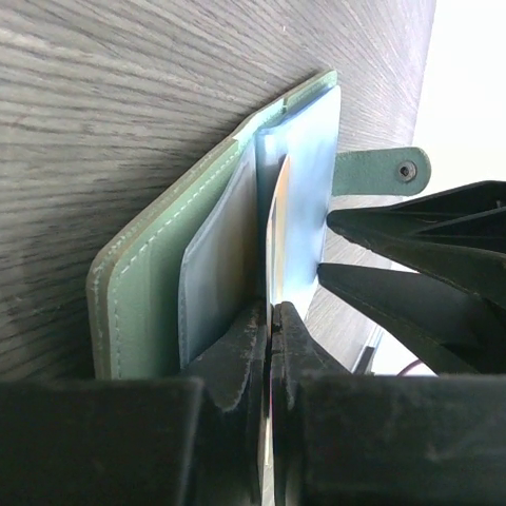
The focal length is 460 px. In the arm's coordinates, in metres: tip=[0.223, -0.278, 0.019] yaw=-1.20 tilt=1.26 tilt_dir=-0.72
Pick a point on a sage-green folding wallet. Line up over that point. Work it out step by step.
Sage-green folding wallet: at (135, 268)
Where the gripper would land: (266, 310)
Error right in the image ≈ -0.060 m
Error up in the image ≈ 0.042 m
Image right, in the arm's axes = (cos(yaw), sin(yaw)) = (cos(-1.20), sin(-1.20)) = (0.362, -0.932)
Image up, in the arm's axes = (-sin(yaw), cos(yaw)) = (0.932, 0.362)
Move = error right × image right + error up × image up = -0.060 × (0.362, -0.932) + 0.042 × (0.932, 0.362) = (0.017, 0.071) m
New position = tip + move = (0.223, -0.278) + (0.017, 0.071) = (0.240, -0.207) m
Length of the move = √(0.017² + 0.071²) = 0.073 m
Already lined up (within 0.02 m)? 0.073 ≥ 0.02, so no
